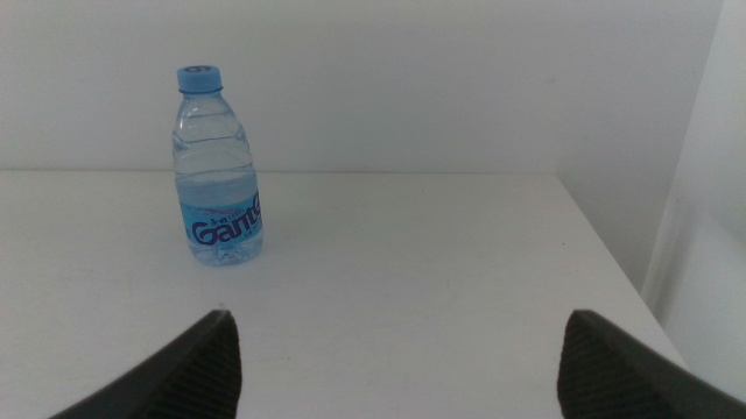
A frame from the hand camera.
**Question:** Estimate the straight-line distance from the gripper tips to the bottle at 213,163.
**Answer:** Roughly 13.2 in.

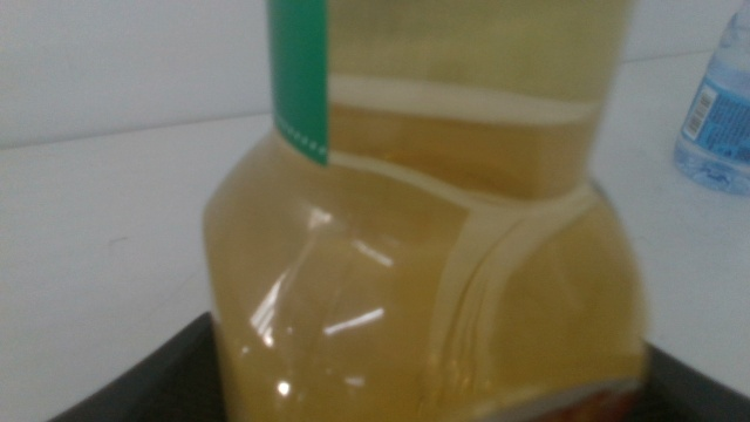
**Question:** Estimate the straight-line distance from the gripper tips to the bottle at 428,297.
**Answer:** Roughly 5.5 in.

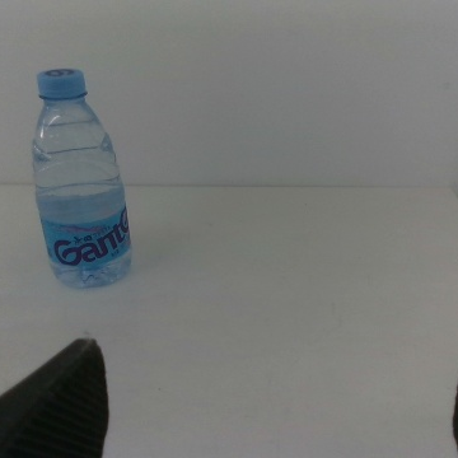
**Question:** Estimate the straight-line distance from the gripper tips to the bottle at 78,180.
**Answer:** Roughly 13.2 in.

